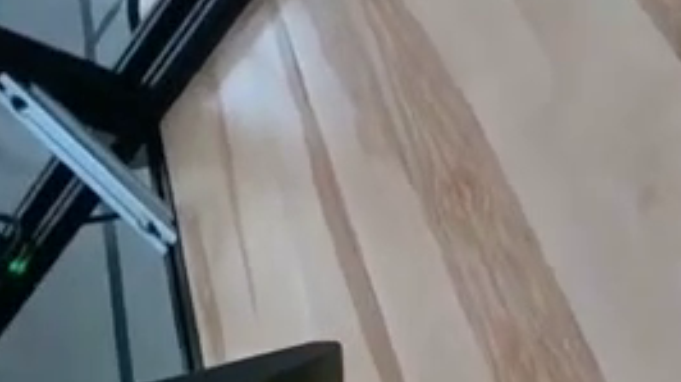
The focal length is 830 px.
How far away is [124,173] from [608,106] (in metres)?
0.367

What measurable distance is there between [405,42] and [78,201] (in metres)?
0.364

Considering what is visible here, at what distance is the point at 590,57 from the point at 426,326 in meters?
0.138

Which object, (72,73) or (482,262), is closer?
(482,262)

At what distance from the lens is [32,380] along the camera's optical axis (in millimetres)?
3058

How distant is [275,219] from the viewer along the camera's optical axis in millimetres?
490

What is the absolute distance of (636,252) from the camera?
0.295 meters

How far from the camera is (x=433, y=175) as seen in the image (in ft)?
1.296

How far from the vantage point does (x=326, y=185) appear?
18.15 inches

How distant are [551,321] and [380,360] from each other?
0.100 metres

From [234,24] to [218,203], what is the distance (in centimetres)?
13.3

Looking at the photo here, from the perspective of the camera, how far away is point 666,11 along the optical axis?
1.029ft

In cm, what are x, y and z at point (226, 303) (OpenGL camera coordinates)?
(-6.6, -6.8, -50.7)

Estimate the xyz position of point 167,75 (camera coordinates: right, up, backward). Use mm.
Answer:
(-120, 81, -625)

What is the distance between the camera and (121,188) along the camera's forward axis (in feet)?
1.909

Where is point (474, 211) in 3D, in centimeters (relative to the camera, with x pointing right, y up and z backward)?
(6.1, -0.9, -36.7)

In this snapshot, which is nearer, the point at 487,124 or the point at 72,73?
the point at 487,124

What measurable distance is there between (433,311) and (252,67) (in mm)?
253

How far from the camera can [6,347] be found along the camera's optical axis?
10.881 feet

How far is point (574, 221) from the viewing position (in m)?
0.321
